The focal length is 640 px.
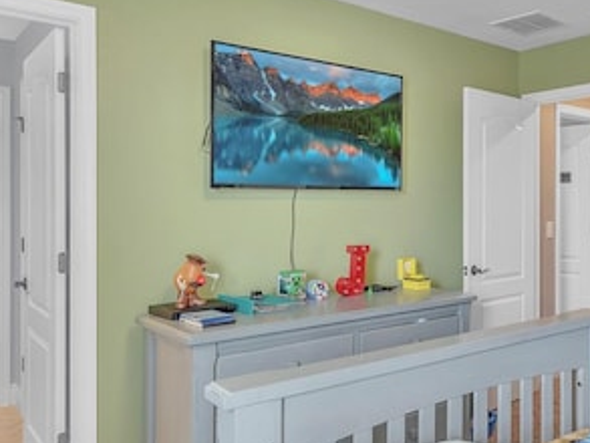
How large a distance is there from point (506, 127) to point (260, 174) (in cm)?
168

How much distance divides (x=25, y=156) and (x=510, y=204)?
2.70 metres

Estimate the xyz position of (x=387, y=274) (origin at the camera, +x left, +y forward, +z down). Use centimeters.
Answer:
(-55, 365, 31)

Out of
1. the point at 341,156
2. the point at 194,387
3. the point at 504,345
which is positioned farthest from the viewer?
the point at 341,156

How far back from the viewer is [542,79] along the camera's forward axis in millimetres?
4108

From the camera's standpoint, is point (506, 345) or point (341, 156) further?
point (341, 156)

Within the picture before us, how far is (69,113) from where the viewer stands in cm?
276

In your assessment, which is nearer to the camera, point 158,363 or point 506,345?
point 506,345

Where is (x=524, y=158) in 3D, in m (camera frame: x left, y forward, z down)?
(-1.50, 3.95, -0.41)

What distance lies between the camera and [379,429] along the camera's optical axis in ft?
9.69

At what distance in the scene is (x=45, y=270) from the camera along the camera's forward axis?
296 cm

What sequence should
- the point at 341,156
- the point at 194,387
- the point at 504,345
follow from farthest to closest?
1. the point at 341,156
2. the point at 194,387
3. the point at 504,345

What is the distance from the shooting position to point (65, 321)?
9.30 ft

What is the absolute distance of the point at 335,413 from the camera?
4.98ft

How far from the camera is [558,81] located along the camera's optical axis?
399 centimetres

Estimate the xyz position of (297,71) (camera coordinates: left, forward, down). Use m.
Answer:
(-0.02, 3.21, -0.75)

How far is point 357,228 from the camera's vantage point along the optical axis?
3512mm

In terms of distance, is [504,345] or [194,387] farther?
[194,387]

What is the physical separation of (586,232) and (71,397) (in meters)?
4.04

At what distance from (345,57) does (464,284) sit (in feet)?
4.90

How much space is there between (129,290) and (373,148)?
1.48m

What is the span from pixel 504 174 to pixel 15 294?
3.27 m

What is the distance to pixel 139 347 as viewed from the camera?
2.88 metres
